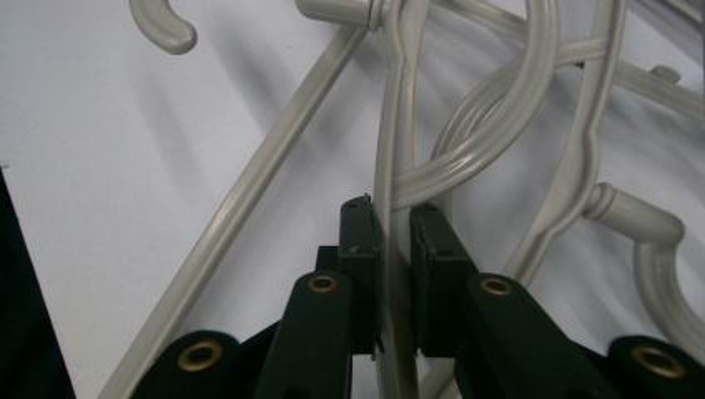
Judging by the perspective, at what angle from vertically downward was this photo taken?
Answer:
19°.
